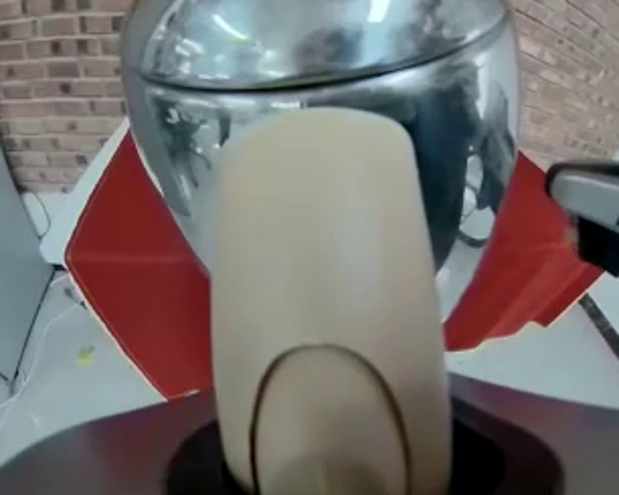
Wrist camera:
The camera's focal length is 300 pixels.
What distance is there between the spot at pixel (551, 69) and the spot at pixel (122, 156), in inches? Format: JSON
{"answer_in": 53.2}
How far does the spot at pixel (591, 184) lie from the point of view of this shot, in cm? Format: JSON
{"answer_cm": 14.3}
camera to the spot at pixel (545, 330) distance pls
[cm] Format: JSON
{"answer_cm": 124.9}
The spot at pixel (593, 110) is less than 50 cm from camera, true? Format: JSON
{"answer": false}
